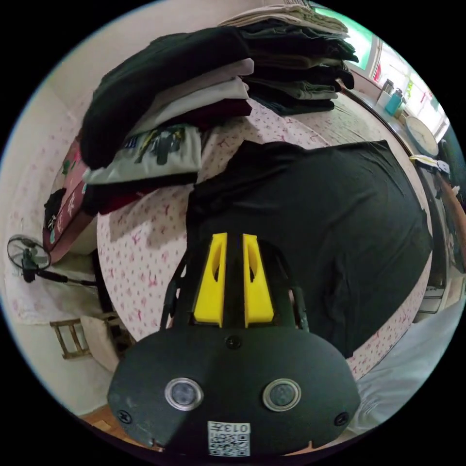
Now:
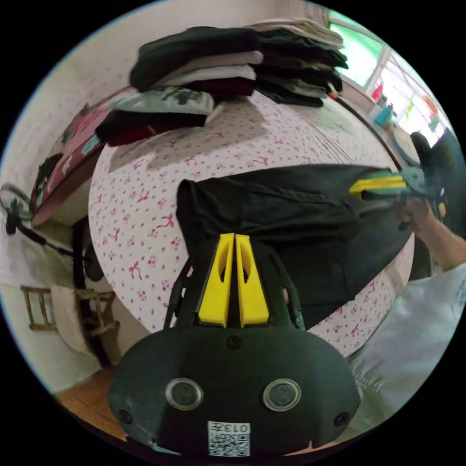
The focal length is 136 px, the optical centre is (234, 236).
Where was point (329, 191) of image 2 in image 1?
[346, 254]
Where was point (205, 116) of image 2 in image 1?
[194, 173]
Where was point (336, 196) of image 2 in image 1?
[353, 257]
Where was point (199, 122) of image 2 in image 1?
[190, 179]
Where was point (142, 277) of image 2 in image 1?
hidden
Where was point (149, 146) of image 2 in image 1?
[142, 211]
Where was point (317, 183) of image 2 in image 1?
[333, 247]
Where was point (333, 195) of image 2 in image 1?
[350, 258]
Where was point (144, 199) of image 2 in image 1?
[153, 283]
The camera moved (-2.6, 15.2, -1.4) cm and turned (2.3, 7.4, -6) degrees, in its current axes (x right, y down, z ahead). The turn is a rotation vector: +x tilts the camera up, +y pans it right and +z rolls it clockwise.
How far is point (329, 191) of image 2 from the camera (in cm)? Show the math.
Match in image 1: (346, 254)
Lens distortion: too large to triangulate
Estimated depth ≈ 23.3 cm
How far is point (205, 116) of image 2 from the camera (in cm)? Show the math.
Match in image 1: (194, 173)
Lens distortion: too large to triangulate
Estimated depth ≈ 22.6 cm
